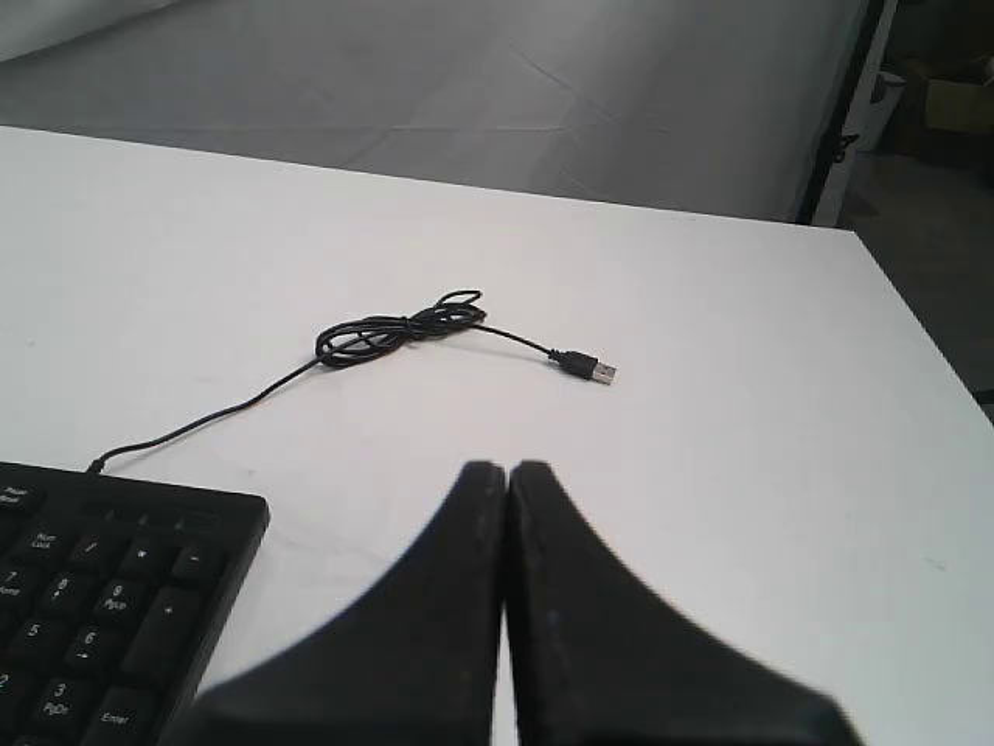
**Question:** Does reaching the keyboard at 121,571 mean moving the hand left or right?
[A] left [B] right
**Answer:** A

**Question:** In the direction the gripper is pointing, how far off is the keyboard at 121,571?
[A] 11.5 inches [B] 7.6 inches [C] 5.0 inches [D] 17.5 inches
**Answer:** C

